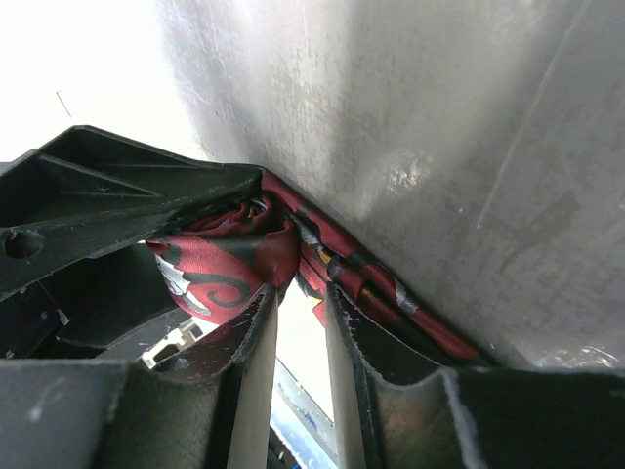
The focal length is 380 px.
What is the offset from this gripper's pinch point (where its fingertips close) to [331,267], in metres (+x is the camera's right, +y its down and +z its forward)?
(0.011, -0.010, -0.010)

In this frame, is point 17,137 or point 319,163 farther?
point 17,137

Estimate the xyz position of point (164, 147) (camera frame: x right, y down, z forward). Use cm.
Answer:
(-10.5, -6.4, 26.9)

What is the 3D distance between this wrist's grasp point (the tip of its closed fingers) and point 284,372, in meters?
0.243

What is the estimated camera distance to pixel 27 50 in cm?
62.4

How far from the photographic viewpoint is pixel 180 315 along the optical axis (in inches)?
6.37

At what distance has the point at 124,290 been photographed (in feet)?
0.538

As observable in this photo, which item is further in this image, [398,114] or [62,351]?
[62,351]

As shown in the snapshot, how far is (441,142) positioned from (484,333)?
0.176 feet

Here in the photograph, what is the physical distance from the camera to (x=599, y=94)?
0.053m

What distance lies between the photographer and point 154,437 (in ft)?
0.128

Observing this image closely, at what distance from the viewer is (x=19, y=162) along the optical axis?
13.2 centimetres

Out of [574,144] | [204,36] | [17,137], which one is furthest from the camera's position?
[17,137]

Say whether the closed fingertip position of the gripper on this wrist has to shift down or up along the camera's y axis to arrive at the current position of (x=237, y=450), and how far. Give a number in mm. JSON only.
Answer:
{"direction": "down", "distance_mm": 19}

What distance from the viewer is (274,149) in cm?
13.9

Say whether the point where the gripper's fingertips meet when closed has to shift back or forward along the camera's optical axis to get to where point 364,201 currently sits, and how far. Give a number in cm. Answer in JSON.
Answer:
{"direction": "back", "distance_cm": 3.7}

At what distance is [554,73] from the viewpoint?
0.056 meters

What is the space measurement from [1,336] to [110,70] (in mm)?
213

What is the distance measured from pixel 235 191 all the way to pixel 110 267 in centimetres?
8.0

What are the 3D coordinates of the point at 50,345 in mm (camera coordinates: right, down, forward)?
(-104, 43, 149)

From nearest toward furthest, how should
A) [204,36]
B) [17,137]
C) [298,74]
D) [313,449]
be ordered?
[298,74] → [204,36] → [313,449] → [17,137]

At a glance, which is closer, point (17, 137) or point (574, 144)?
point (574, 144)

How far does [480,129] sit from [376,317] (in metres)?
0.074

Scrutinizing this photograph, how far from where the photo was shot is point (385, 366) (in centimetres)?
7.3

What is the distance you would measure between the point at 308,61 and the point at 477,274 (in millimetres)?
68

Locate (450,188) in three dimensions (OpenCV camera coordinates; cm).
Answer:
(3.0, -1.1, 8.3)

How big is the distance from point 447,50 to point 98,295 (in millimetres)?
162
